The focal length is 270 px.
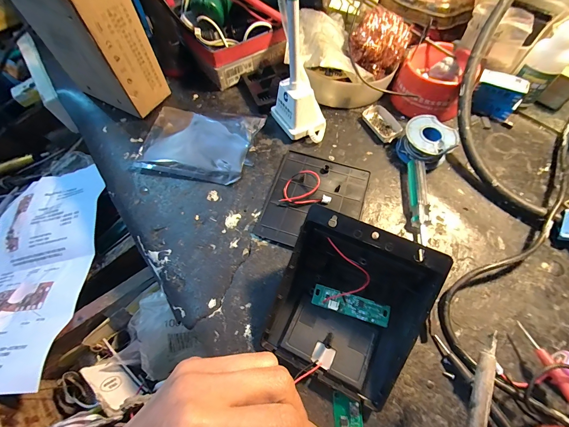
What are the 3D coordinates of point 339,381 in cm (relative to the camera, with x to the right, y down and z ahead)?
(4.1, 12.5, 19.8)

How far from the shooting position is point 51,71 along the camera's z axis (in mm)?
381

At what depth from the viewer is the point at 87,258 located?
33.6 centimetres

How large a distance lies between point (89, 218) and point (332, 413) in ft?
1.181

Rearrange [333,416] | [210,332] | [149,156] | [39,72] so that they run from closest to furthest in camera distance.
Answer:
[333,416] → [210,332] → [149,156] → [39,72]

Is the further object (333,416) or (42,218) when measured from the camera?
(42,218)

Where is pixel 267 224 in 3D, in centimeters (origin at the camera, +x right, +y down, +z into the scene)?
(-1.7, 1.1, 26.3)

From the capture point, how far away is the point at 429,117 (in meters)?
0.289

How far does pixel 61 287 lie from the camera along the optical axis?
326mm

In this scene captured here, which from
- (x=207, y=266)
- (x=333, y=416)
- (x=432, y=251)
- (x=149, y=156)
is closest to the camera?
(x=432, y=251)

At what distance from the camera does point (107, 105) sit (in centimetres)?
35.5

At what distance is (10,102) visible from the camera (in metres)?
0.441

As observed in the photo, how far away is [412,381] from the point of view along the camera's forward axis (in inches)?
7.94

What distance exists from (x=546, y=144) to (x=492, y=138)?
0.058m

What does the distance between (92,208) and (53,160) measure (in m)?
0.229

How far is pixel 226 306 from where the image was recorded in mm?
229

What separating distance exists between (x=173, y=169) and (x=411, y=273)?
0.252 meters

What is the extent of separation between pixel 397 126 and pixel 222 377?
0.306m

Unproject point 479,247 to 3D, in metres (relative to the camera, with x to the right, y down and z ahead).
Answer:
(0.183, 0.032, 0.250)

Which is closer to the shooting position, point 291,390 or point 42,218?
point 291,390

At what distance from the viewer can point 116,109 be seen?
349mm

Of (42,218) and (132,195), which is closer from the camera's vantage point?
(132,195)

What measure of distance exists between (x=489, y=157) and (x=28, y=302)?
56.5 cm
